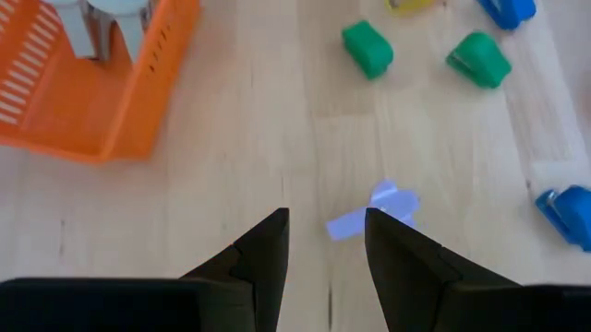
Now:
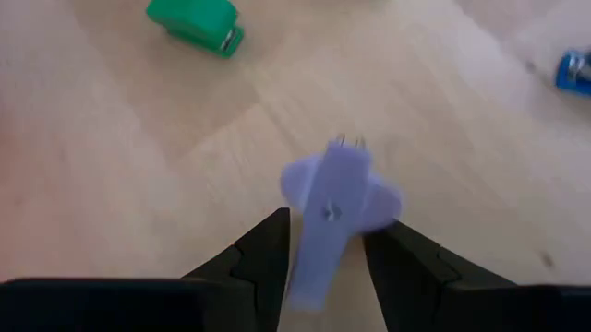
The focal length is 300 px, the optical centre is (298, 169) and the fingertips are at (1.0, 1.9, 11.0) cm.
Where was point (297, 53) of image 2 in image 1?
[409, 100]
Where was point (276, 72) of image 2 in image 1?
[391, 103]
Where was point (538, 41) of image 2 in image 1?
[542, 173]
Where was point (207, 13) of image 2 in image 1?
[377, 53]
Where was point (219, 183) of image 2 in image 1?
[327, 147]
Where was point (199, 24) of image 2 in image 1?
[369, 56]
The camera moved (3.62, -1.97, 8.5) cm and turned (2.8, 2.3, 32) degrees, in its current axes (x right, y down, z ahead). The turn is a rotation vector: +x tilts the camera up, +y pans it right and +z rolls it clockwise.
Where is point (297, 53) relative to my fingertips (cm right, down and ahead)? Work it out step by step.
Match in image 1: (409, 100)
Lens distortion: small
Without the rotation = (409, 100) rotated by (-2.8, -2.3, -32) degrees = (347, 72)
Disparity in x = 347 - 297 = 50 px
Pixels from centre = 347 - 298 = 49 px
Depth = (focal length × move right - pixels from centre × move ahead) / disparity = (300 × 3.62 - 49 × 8.5) / 50 = (1086 - 416.5) / 50 = 669.5 / 50 = 13.4 cm
Right of the camera = (x - centre x) × depth / focal length = (297 - 298) × 13.4 / 300 = 0.0 cm
Down from the camera = (y - centre y) × depth / focal length = (53 - 169) × 13.4 / 300 = -5.2 cm
Offset = (right, down, depth) - fingertips = (0.0, -5.2, 13.4) - (1.0, 1.9, 11.0) = (-1.0, -7.1, 2.4) cm
Between the fingers? no
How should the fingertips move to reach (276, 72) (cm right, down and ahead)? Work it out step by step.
Match in image 1: (391, 103)
Lens distortion: small
Without the rotation = (391, 103) rotated by (-2.8, -2.3, -32) degrees = (334, 83)
Disparity in x = 334 - 276 = 58 px
Pixels from centre = 334 - 298 = 36 px
Depth = (focal length × move right - pixels from centre × move ahead) / disparity = (300 × 3.62 - 36 × 8.5) / 58 = (1086 - 306) / 58 = 780 / 58 = 13.4 cm
Right of the camera = (x - centre x) × depth / focal length = (276 - 298) × 13.4 / 300 = -1.0 cm
Down from the camera = (y - centre y) × depth / focal length = (72 - 169) × 13.4 / 300 = -4.3 cm
Offset = (right, down, depth) - fingertips = (-1.0, -4.3, 13.4) - (1.0, 1.9, 11.0) = (-2.0, -6.2, 2.4) cm
Between the fingers? no
